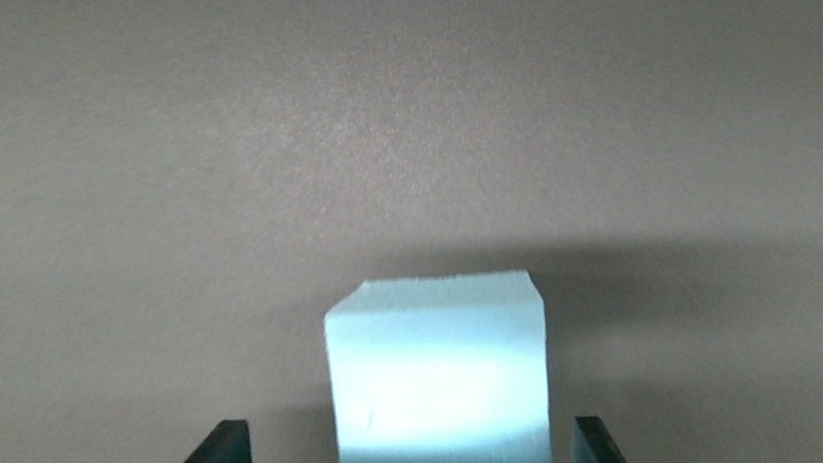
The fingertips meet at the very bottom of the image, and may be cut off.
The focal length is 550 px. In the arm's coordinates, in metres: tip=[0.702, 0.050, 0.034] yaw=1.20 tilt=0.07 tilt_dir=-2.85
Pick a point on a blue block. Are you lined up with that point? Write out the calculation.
Blue block: at (442, 406)
Going straight down, the gripper lands at: (414, 454)
Offset right in the image ≈ 0.011 m
Offset up in the image ≈ 0.025 m
Image right, in the arm's axes = (cos(yaw), sin(yaw)) = (cos(1.20), sin(1.20)) = (0.362, 0.932)
Image up, in the arm's axes = (-sin(yaw), cos(yaw)) = (-0.932, 0.362)
Move = offset right * image right + offset up * image up = 0.011 * (0.362, 0.932) + 0.025 * (-0.932, 0.362) = (-0.019, 0.019) m
Target = tip + move = (0.702, 0.050) + (-0.019, 0.019) = (0.683, 0.069) m
Distance to move = sqrt((-0.019)^2 + 0.019^2) = 0.027 m
Lined up (within 0.02 m)? 0.027 >= 0.02, so no
